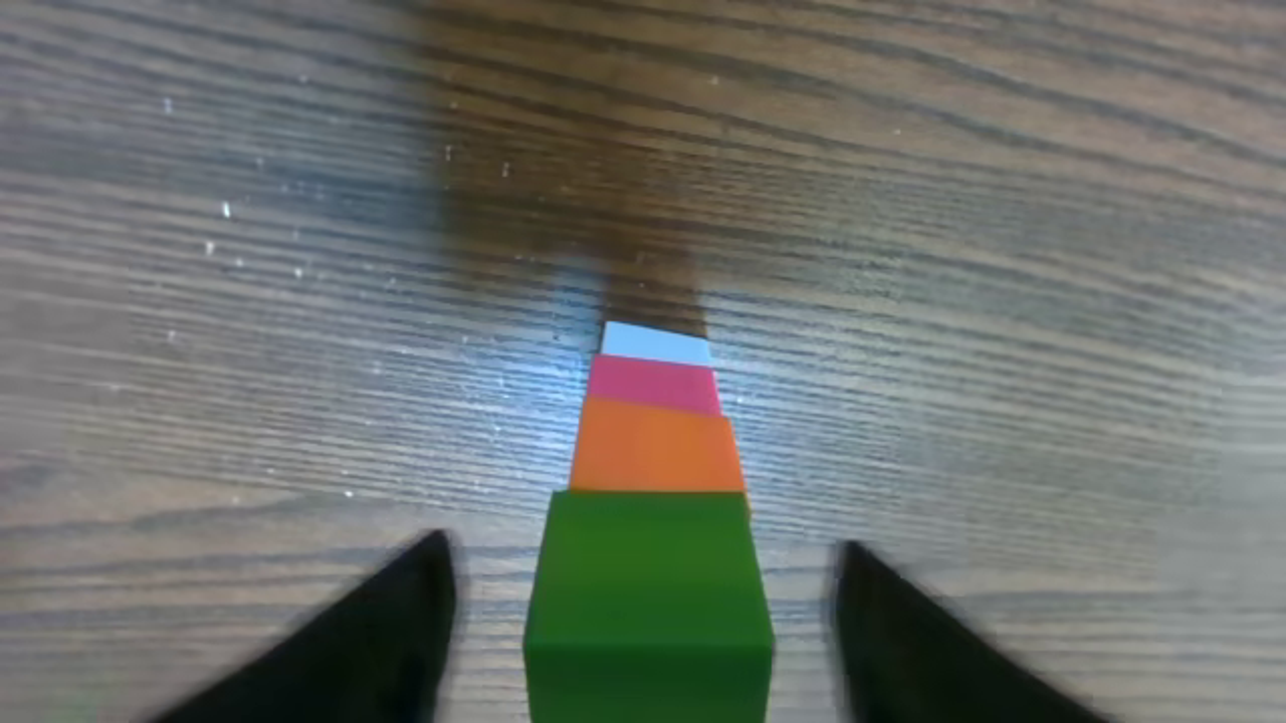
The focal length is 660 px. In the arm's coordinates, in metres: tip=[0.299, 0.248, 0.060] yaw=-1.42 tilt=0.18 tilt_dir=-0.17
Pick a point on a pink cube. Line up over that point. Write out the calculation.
Pink cube: at (658, 382)
Spot straight below the gripper: (646, 562)
Offset right in the image: about 0.002 m
Offset up in the image: about 0.009 m
Image right, in the arm's axes = (cos(yaw), sin(yaw)) = (cos(-1.42), sin(-1.42)) = (0.150, -0.989)
Image up, in the arm's axes = (-sin(yaw), cos(yaw)) = (0.989, 0.150)
Move = offset right * image right + offset up * image up = 0.002 * (0.150, -0.989) + 0.009 * (0.989, 0.150) = (0.009, -0.001) m
New position = tip + move = (0.299, 0.248) + (0.009, -0.001) = (0.308, 0.247) m
Length of the move = sqrt(0.009^2 + (-0.001)^2) = 0.009 m
Lined up to begin with (within 0.02 m)? 0.009 < 0.02, so yes
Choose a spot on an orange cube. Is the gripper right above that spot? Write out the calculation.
Orange cube: at (658, 446)
Spot straight below the gripper: (646, 562)
Offset right in the image: about 0.002 m
Offset up in the image: about 0.010 m
Image right, in the arm's axes = (cos(yaw), sin(yaw)) = (cos(-1.42), sin(-1.42)) = (0.150, -0.989)
Image up, in the arm's axes = (-sin(yaw), cos(yaw)) = (0.989, 0.150)
Move = offset right * image right + offset up * image up = 0.002 * (0.150, -0.989) + 0.010 * (0.989, 0.150) = (0.010, 0.000) m
New position = tip + move = (0.299, 0.248) + (0.010, 0.000) = (0.309, 0.248) m
Length of the move = sqrt(0.010^2 + 0.000^2) = 0.010 m
Lined up (within 0.02 m)? 0.010 < 0.02, so yes
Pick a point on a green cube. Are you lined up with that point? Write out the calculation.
Green cube: at (648, 591)
Spot straight below the gripper: (646, 562)
Offset right in the image: about 0.001 m
Offset up in the image: about 0.011 m, after correcting for the viewing angle (in raw pixels, the point is below the landing spot)
Image right, in the arm's axes = (cos(yaw), sin(yaw)) = (cos(-1.42), sin(-1.42)) = (0.150, -0.989)
Image up, in the arm's axes = (-sin(yaw), cos(yaw)) = (0.989, 0.150)
Move = offset right * image right + offset up * image up = 0.001 * (0.150, -0.989) + 0.011 * (0.989, 0.150) = (0.011, 0.001) m
New position = tip + move = (0.299, 0.248) + (0.011, 0.001) = (0.310, 0.249) m
Length of the move = sqrt(0.011^2 + 0.001^2) = 0.011 m
Lined up (within 0.02 m)? 0.011 < 0.02, so yes
